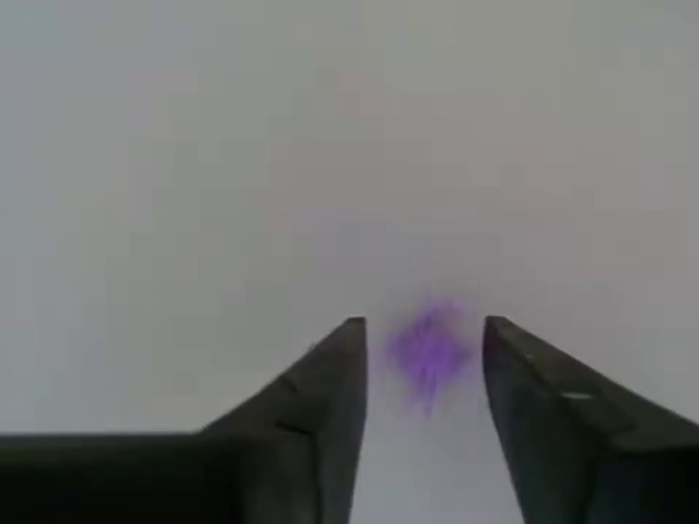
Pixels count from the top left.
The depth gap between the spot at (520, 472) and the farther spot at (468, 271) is five centimetres.
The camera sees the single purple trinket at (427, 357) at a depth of fourteen centimetres.
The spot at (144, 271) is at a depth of fifteen centimetres.
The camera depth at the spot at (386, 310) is fourteen centimetres.
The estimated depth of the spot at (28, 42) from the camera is fifteen centimetres.
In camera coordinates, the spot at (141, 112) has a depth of fifteen centimetres.
